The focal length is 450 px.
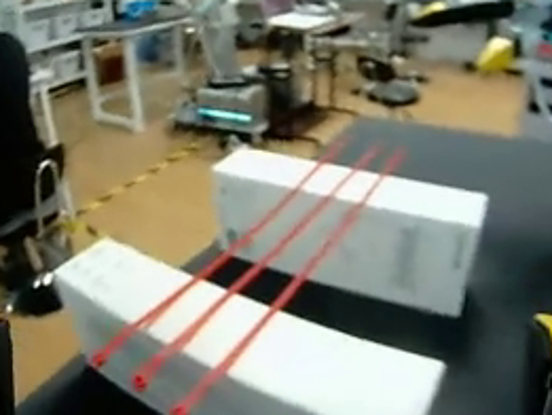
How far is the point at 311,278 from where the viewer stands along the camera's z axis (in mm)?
481

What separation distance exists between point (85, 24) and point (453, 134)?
4.656 m

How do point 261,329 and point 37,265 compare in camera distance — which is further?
point 37,265

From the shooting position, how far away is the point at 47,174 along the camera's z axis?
1.323 metres

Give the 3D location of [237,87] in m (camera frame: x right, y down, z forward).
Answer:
(-0.248, -0.770, 2.827)

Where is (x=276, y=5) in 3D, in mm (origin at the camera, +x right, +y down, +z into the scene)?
(1, -1212, 2511)

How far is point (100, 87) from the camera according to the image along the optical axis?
429.5 centimetres

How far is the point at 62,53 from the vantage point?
4.244 metres

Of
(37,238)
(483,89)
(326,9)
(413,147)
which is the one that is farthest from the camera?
(483,89)

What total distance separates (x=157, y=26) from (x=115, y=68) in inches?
78.75

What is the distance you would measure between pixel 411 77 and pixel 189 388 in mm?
4266

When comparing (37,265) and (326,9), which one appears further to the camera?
(326,9)

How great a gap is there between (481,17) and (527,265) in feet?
1.030

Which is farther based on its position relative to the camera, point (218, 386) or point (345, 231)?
point (345, 231)

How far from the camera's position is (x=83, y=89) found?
4.285 metres

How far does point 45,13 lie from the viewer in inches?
153.76

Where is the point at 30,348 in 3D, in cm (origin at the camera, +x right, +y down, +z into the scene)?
(-84.6, 52.9, 136.0)

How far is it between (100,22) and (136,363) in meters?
5.014

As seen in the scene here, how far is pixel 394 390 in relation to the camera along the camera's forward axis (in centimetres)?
22.4

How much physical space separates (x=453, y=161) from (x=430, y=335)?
0.406 meters

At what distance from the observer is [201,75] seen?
4087 mm

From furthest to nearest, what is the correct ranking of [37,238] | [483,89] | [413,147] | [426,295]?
[483,89]
[37,238]
[413,147]
[426,295]

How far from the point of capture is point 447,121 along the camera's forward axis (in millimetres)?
3067
